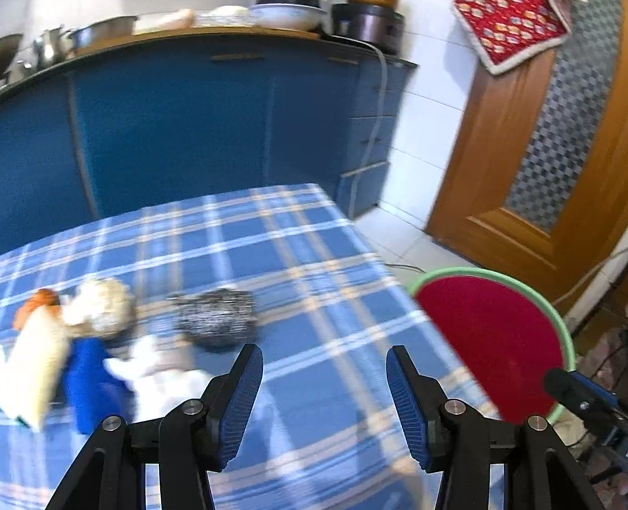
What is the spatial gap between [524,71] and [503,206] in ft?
1.951

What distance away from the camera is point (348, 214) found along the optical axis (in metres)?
1.311

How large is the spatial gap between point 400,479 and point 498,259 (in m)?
1.276

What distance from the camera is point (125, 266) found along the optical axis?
0.865 feet

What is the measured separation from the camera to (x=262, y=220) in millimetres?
345

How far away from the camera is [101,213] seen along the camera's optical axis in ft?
1.559

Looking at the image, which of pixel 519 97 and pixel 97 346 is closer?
pixel 97 346

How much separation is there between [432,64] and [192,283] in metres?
1.289

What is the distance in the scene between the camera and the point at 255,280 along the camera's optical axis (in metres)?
0.268

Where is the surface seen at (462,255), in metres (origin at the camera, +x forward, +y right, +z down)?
(1.265, 0.713, -0.008)

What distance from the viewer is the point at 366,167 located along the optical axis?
1223mm

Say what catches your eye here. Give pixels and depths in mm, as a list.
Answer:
- steel-wool ball (214, 319): 190 mm
- plaid tablecloth (287, 256): 299 mm

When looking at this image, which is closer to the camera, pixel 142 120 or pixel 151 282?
pixel 151 282

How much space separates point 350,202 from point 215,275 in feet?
3.476

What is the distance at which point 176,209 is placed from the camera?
0.349 m

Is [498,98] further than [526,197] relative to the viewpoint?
No

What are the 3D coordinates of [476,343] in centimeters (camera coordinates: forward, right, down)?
(40.6, 26.8, 14.3)

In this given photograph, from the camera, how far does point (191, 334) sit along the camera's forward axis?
0.631 feet
